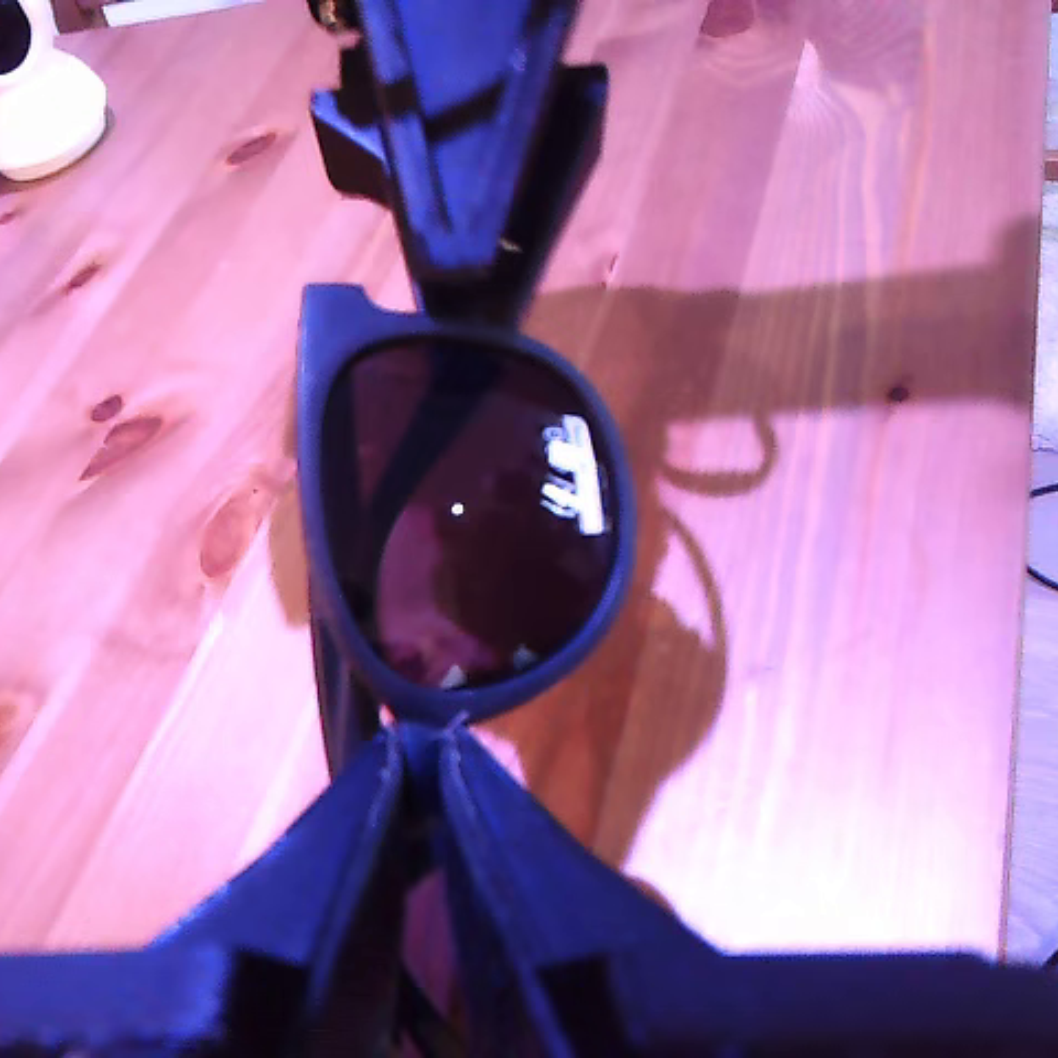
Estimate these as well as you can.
From where this photo was taken, how far away is the white sticker? (in cm) No need to be exact. Reply in plain English. -> Seen from the camera, the white sticker lies at a depth of 14 cm.
Please report the distance between the lens and the dark lens. (in cm) No need to be exact. Reply in plain English. -> The estimated depth of the dark lens from the camera is 14 cm.
